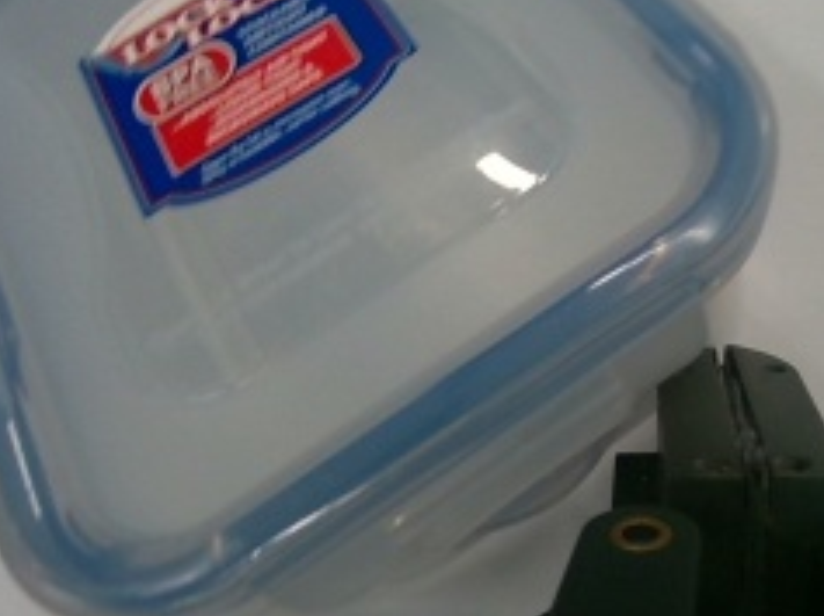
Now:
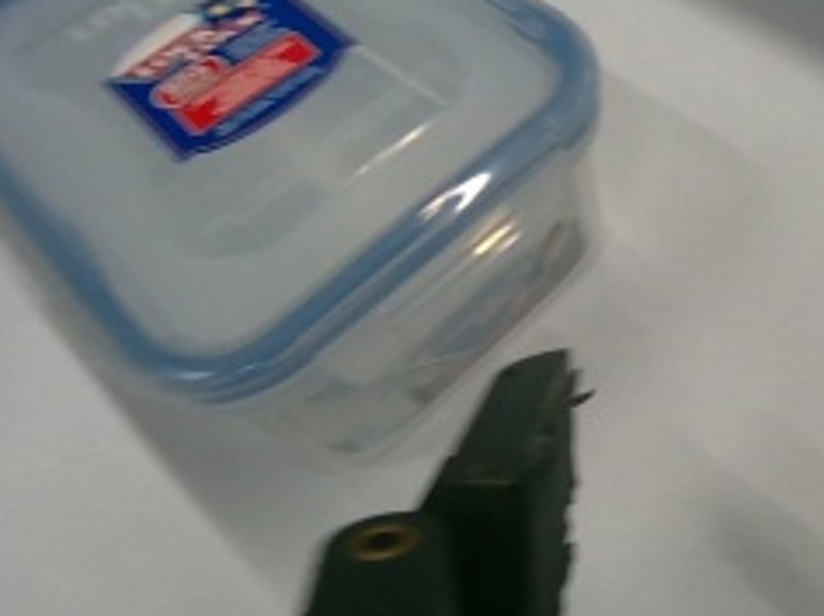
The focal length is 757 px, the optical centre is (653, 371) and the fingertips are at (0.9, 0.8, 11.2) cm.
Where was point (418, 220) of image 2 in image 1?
[467, 382]
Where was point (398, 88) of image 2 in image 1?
[464, 139]
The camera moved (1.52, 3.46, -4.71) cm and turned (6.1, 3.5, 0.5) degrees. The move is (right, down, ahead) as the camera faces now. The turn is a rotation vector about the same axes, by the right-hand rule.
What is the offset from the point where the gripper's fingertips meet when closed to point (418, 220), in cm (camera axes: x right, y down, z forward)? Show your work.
Match in image 1: (467, 382)
Lens distortion: small
Without the rotation = (467, 382) rotated by (-6.1, -3.5, -0.5) degrees = (416, 466)
Disparity in y = 466 − 220 = 246 px
Pixels from centre = 466 − 371 = 95 px
Depth = (focal length × move down − pixels from centre × move ahead) ÷ disparity = (757 × 3.46 − 95 × (-4.71)) ÷ 246 = (2619.22 − (-447.45)) ÷ 246 = 3066.67 ÷ 246 = 12.5 cm
Right of the camera = (x − centre x) × depth ÷ focal length = (418 − 653) × 12.5 ÷ 757 = -3.9 cm
Down from the camera = (y − centre y) × depth ÷ focal length = (220 − 371) × 12.5 ÷ 757 = -2.5 cm
Offset = (right, down, depth) − fingertips = (-3.9, -2.5, 12.5) − (0.9, 0.8, 11.2) = (-4.8, -3.3, 1.3) cm
Between the fingers? no
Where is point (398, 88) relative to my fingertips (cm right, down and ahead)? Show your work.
Match in image 1: (464, 139)
Lens distortion: small
Without the rotation = (464, 139) rotated by (-6.1, -3.5, -0.5) degrees = (418, 223)
Disparity in y = 223 − 88 = 135 px
Pixels from centre = 223 − 371 = -148 px
Depth = (focal length × move down − pixels from centre × move ahead) ÷ disparity = (757 × 3.46 − (-148) × (-4.71)) ÷ 135 = (2619.22 − 697.08) ÷ 135 = 1922.14 ÷ 135 = 14.2 cm
Right of the camera = (x − centre x) × depth ÷ focal length = (398 − 653) × 14.2 ÷ 757 = -4.8 cm
Down from the camera = (y − centre y) × depth ÷ focal length = (88 − 371) × 14.2 ÷ 757 = -5.3 cm
Offset = (right, down, depth) − fingertips = (-4.8, -5.3, 14.2) − (0.9, 0.8, 11.2) = (-5.7, -6.1, 3.0) cm
Between the fingers? no
